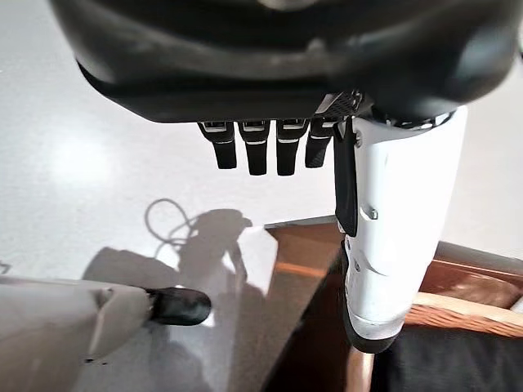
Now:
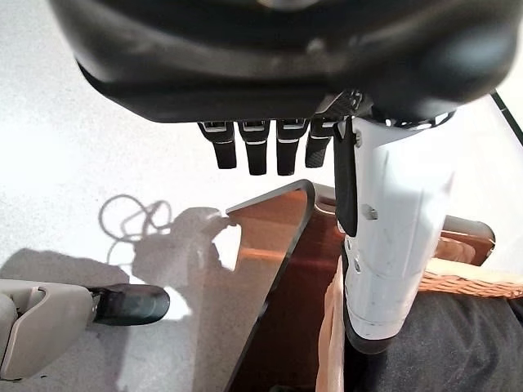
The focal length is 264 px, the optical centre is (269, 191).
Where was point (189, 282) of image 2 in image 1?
[228, 290]
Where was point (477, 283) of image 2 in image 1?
[505, 324]
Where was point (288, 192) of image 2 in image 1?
[325, 222]
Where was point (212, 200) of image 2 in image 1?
[252, 215]
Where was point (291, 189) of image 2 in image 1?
[327, 220]
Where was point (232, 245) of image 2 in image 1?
[269, 258]
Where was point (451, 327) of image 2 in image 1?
[472, 364]
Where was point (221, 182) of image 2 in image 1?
[260, 199]
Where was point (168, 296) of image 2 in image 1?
[210, 301]
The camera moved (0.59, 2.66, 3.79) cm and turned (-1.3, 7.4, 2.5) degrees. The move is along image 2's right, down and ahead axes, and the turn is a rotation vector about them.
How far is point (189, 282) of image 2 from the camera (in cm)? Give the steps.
Match in image 1: (228, 290)
Lens distortion: small
Without the rotation = (228, 290) rotated by (1.3, -7.4, -2.5) degrees = (197, 288)
Disparity in x = 197 - 189 = 8 px, too small to triangulate
Depth by eye ≈ 49.2 cm
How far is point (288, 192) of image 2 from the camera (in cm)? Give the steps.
Match in image 1: (325, 222)
Lens distortion: small
Without the rotation = (325, 222) rotated by (1.3, -7.4, -2.5) degrees = (291, 214)
Disparity in y = 214 - 192 = 22 px
Pixels from centre = 214 - 191 = 23 px
Depth = (focal length × move down - pixels from centre × move ahead) / disparity = (264 × 2.66 - 23 × 3.79) / 22 = (702.24 - 87.17) / 22 = 615.07 / 22 = 28.0 cm
